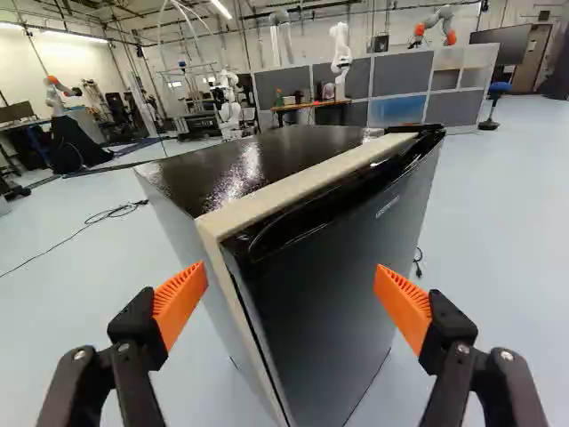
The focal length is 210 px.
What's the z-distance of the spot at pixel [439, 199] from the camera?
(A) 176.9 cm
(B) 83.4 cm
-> (A) 176.9 cm
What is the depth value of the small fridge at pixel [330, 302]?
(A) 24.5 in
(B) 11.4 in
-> (B) 11.4 in
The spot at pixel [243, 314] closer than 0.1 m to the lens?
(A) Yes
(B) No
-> (B) No
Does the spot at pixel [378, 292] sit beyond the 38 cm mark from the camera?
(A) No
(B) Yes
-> (A) No
